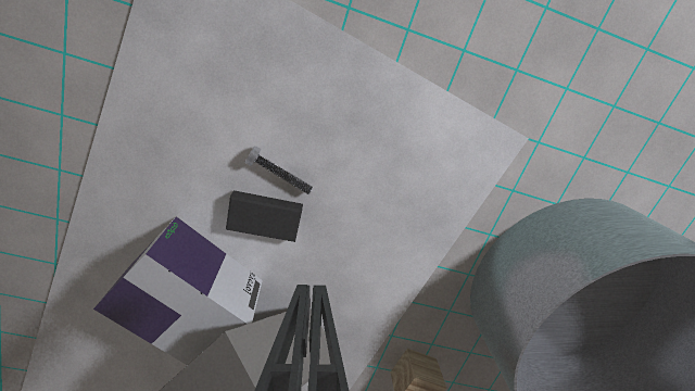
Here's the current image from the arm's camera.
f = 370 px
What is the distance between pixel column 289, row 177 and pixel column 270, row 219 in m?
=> Approximately 0.03 m
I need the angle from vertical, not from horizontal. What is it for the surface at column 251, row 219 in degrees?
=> Approximately 90 degrees
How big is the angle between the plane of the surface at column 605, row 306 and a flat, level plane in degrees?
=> Approximately 0 degrees
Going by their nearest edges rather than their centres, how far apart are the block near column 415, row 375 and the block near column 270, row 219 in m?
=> Approximately 0.13 m
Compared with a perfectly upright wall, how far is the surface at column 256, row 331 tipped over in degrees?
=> Approximately 0 degrees
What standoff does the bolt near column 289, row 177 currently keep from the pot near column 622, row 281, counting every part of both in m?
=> Approximately 0.13 m
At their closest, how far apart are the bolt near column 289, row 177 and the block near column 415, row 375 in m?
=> Approximately 0.15 m
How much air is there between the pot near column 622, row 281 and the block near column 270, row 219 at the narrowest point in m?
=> Approximately 0.13 m
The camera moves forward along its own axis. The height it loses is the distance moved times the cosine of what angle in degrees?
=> Approximately 23 degrees
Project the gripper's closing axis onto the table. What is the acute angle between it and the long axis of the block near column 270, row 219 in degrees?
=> Approximately 12 degrees
